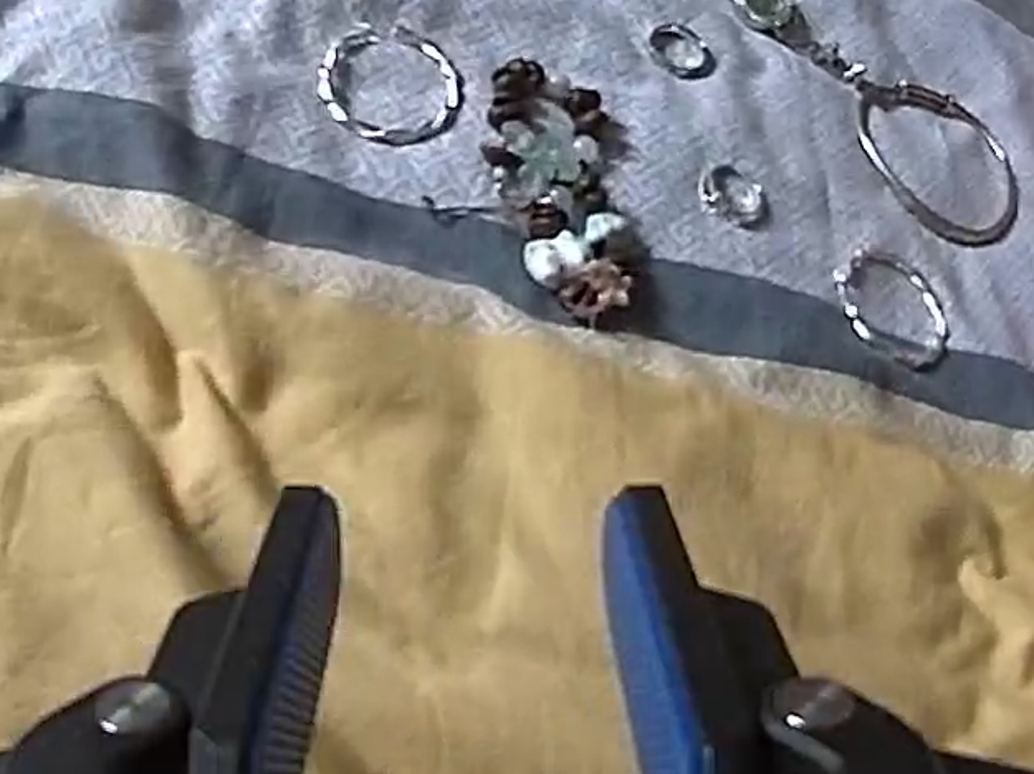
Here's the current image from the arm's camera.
### If the camera had to dodge the silver jewelry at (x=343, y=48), which way should it dodge, left or right?
right

### Turned upside down by a half turn, would the image show the silver jewelry in its right half?
yes

